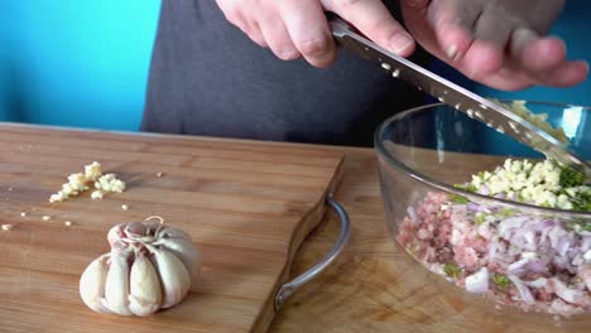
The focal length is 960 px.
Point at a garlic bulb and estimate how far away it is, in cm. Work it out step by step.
Position in the image: (142, 270)
Edges: (81, 297), (193, 246)
Apparent span = sqrt((193 - 81)**2 + (297 - 246)**2) = 123 px
Physical span ~ 6.0 cm
Depth = focal length * physical span / apparent span = 960 * 6.0 / 123 = 46.8 cm
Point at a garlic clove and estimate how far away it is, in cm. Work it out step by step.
Position in the image: (144, 286)
Edges: (140, 252), (145, 314)
Apparent span = sqrt((145 - 140)**2 + (314 - 252)**2) = 62 px
Physical span ~ 3.0 cm
Depth = focal length * physical span / apparent span = 960 * 3.0 / 62 = 46.5 cm
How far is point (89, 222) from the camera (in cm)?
56.1
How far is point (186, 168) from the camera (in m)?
0.65
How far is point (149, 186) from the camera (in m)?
0.62
